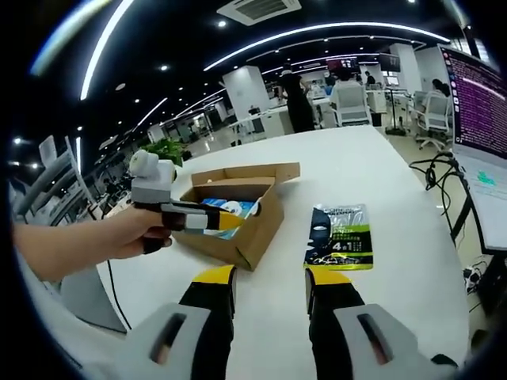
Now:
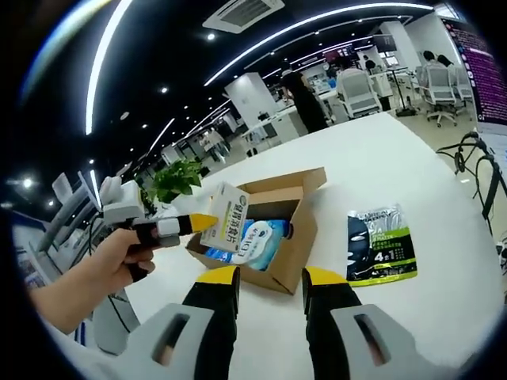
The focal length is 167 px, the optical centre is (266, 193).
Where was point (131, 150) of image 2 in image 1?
[119, 123]
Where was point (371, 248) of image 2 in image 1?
[331, 238]
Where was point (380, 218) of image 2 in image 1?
[344, 214]
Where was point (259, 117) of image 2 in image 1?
[250, 111]
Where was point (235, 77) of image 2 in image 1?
[235, 67]
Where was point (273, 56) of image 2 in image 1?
[277, 54]
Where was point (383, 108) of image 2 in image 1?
[373, 123]
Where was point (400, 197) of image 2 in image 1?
[368, 200]
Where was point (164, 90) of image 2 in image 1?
[164, 68]
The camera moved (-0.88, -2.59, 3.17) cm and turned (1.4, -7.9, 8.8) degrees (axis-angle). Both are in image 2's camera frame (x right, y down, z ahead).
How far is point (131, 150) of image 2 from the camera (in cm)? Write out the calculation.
In image 1: (119, 123)
Lens distortion: too large to triangulate
Depth by eye ~ 378.2 cm
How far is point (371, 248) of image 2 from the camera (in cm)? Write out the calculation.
In image 1: (331, 238)
Lens distortion: too large to triangulate
Depth by eye ~ 22.9 cm
